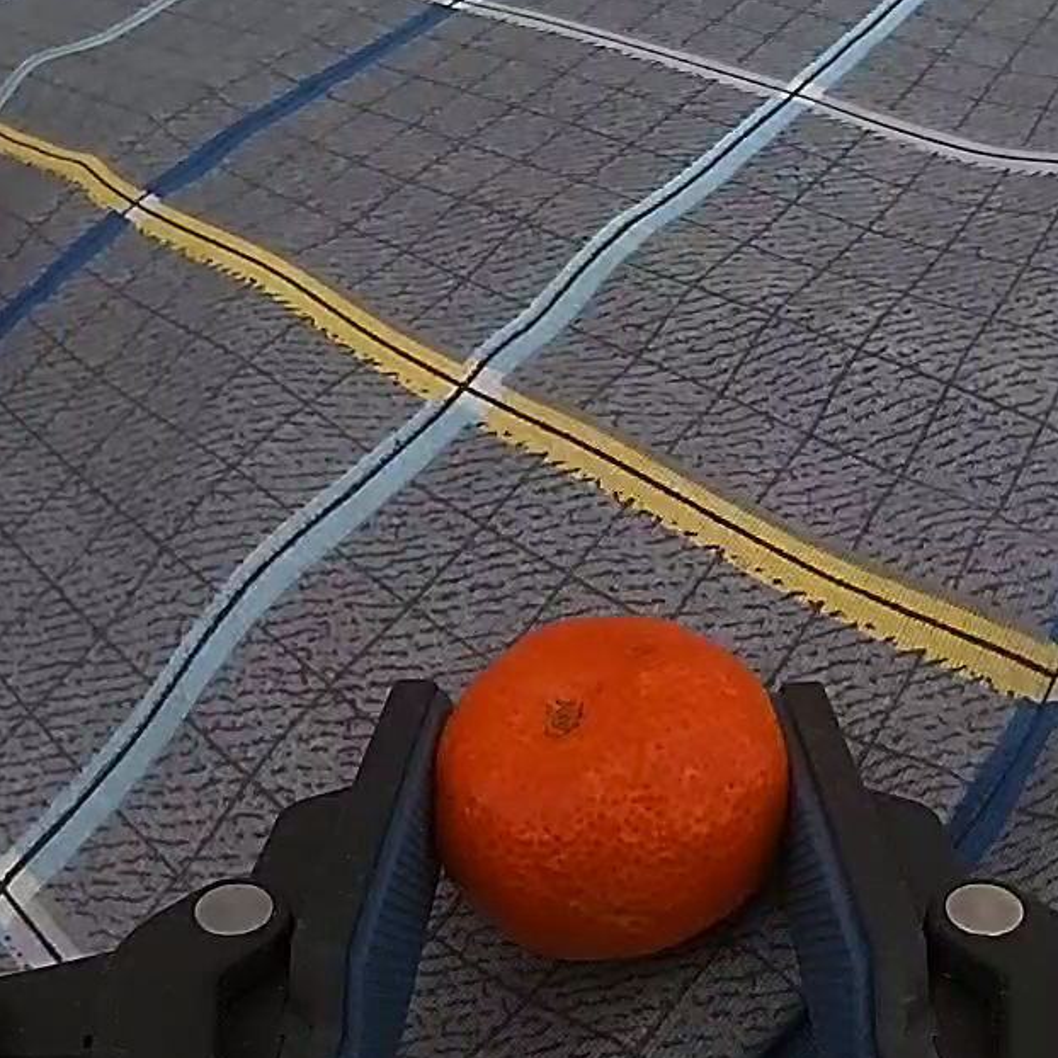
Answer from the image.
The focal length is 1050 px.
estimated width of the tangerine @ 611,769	3.6 cm
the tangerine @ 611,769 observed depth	9.7 cm
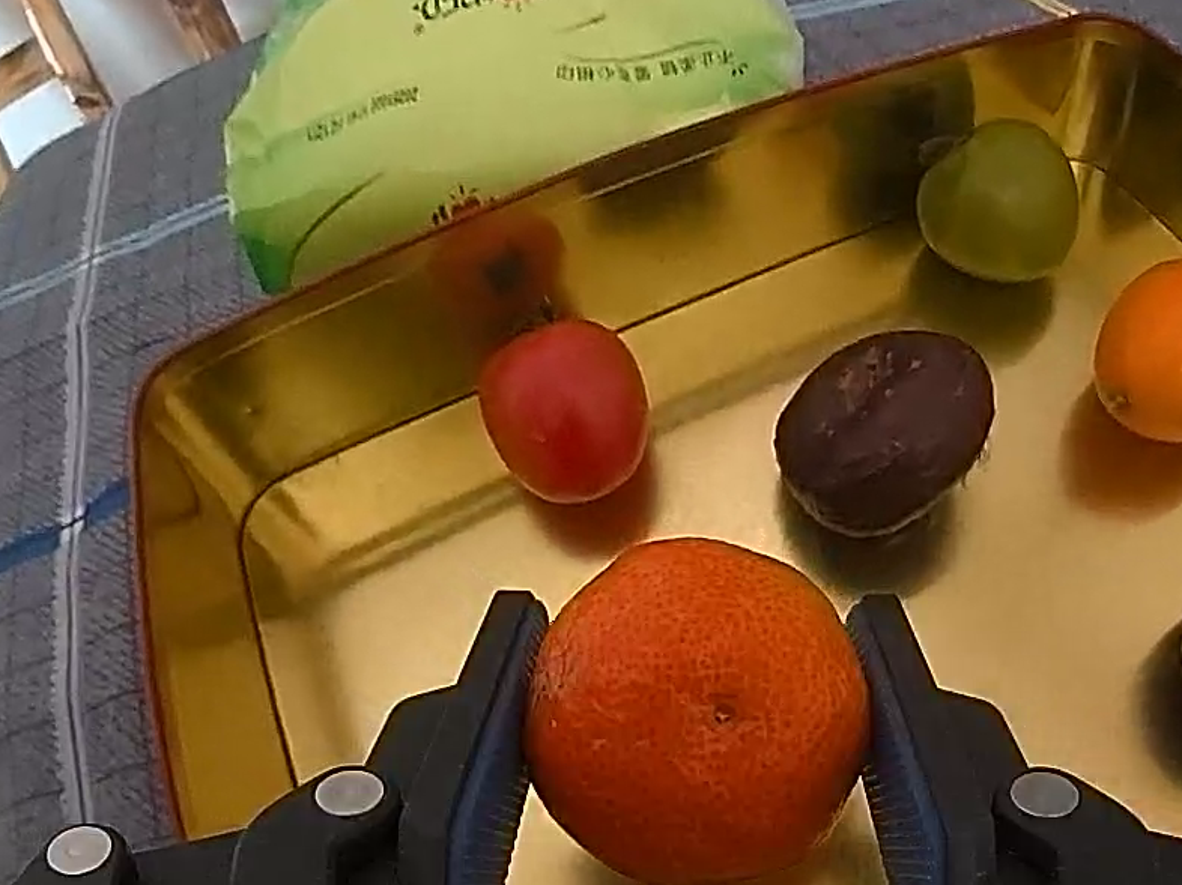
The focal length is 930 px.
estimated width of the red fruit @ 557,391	3.0 cm
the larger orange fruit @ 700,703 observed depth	9.1 cm
